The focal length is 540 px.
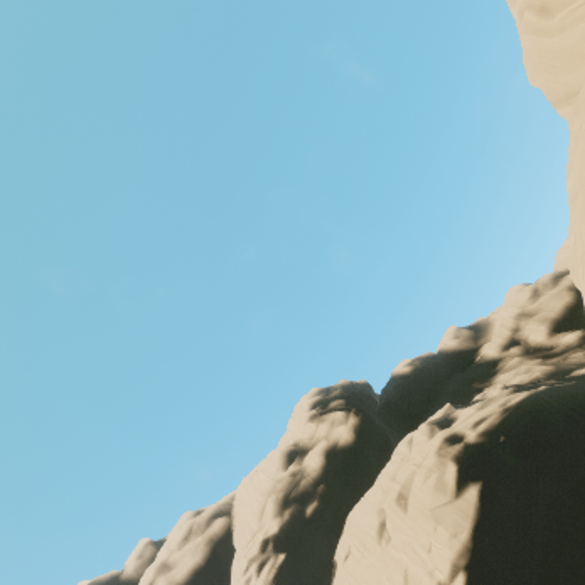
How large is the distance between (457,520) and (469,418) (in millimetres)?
12156

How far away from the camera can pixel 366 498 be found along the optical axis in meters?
59.4

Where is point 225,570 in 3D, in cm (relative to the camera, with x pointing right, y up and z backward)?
(-879, -3987, -7966)

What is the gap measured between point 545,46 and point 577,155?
1075 cm

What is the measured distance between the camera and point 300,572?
6332 centimetres

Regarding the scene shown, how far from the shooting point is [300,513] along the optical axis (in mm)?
68173

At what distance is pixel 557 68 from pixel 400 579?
43258 millimetres

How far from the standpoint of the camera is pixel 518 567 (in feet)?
137

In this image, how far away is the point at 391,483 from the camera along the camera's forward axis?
55.2 metres

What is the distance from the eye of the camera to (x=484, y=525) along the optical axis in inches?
1705

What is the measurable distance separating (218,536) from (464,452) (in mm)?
47196

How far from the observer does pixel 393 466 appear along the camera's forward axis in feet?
186

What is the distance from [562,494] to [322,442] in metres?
36.5

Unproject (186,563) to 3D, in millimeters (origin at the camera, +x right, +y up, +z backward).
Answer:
(-14456, -39446, -81711)

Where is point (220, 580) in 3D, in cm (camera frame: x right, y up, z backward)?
(-931, -4049, -7816)

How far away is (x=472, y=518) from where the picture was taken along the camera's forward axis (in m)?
43.5

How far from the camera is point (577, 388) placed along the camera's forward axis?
53.4 meters
